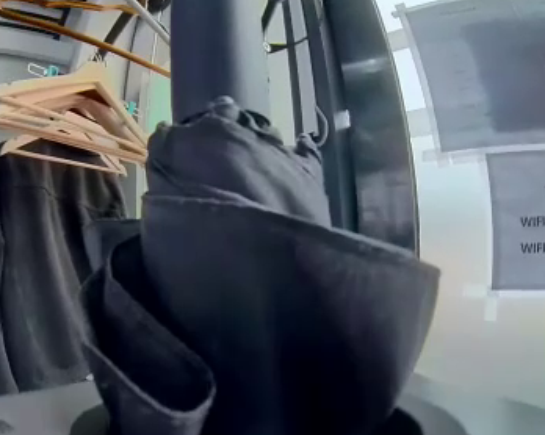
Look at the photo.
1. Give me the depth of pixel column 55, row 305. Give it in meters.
0.429
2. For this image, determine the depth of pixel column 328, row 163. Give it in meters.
0.374
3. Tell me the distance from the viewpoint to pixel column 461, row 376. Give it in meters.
0.286
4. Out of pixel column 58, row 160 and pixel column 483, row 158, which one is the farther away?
pixel column 58, row 160
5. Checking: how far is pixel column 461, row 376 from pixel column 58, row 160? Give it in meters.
0.976
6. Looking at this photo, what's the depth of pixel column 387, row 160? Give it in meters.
0.374
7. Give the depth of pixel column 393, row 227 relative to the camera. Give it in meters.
0.364
